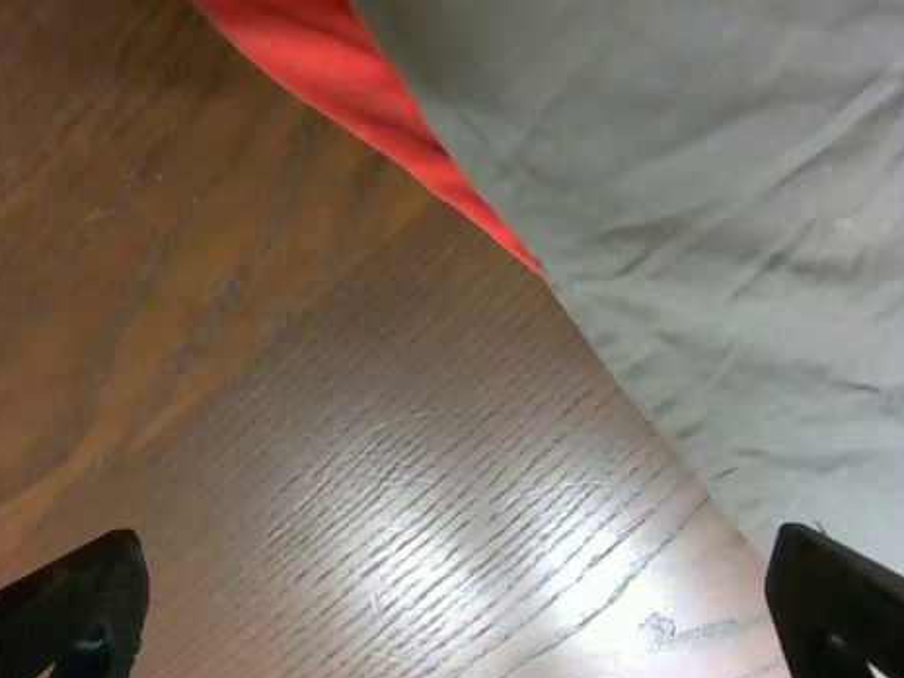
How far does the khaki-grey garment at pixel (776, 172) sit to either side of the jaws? The sideways correction needed to align the end effector with the khaki-grey garment at pixel (776, 172) is 99 mm right.
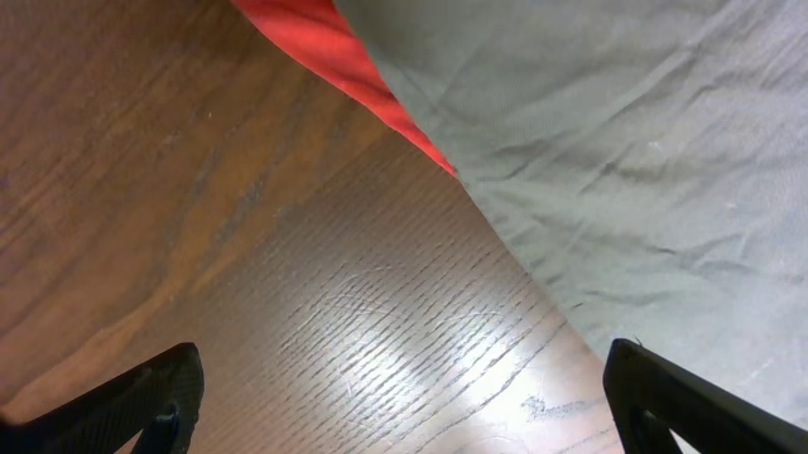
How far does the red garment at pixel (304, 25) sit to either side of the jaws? The sideways correction needed to align the end effector with the red garment at pixel (304, 25) is 43 mm left.
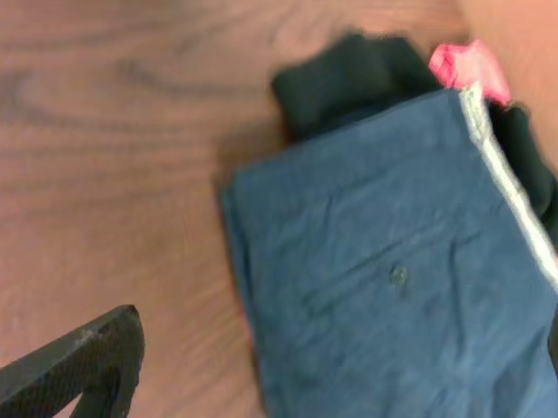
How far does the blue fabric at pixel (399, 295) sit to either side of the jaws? The sideways correction needed to align the end effector with the blue fabric at pixel (399, 295) is 39 mm right.
